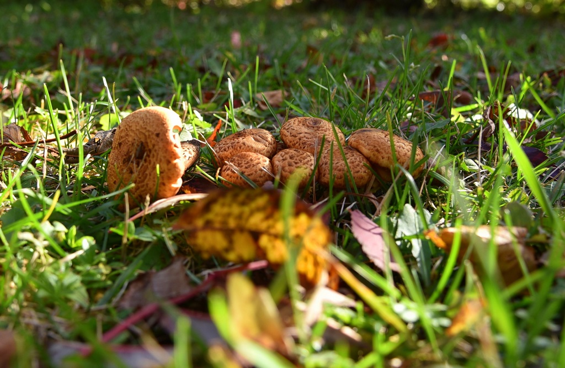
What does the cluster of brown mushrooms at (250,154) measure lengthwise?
The estimated length of the cluster of brown mushrooms at (250,154) is 7.5 inches.
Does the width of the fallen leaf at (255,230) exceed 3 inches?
no
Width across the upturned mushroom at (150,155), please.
The upturned mushroom at (150,155) measures 2.3 inches across.
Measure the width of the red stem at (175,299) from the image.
The breadth of the red stem at (175,299) is about 0.1 inches.
